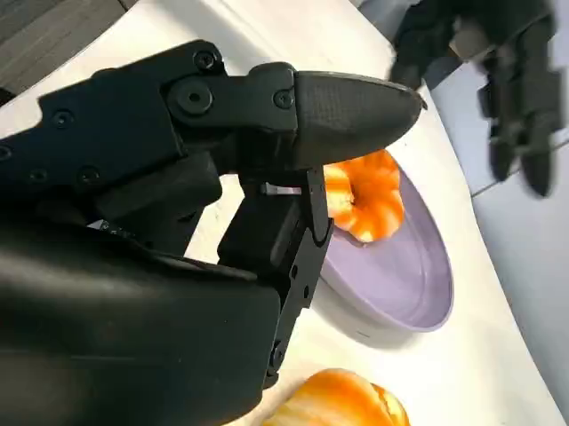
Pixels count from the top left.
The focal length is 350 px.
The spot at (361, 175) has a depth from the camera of 11.1 inches.
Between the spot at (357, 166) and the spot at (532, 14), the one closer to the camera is the spot at (532, 14).
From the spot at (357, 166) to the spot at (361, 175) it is 0.3 inches.
